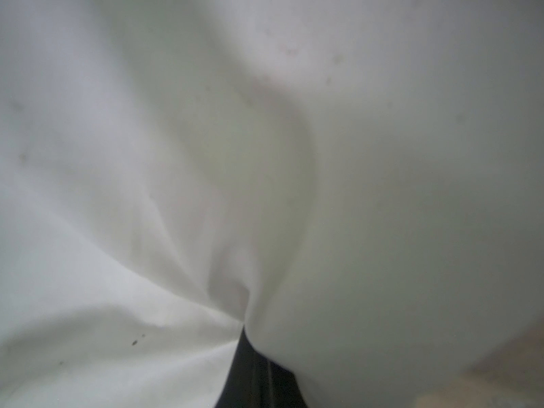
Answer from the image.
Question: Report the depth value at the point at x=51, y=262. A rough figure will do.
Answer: Approx. 0.09 m

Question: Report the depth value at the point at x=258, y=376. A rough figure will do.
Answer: Approx. 0.07 m

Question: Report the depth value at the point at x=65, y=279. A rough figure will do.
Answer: Approx. 0.09 m

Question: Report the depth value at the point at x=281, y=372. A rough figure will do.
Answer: Approx. 0.07 m

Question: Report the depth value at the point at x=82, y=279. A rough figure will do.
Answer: Approx. 0.09 m

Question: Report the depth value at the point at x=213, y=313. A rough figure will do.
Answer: Approx. 0.11 m

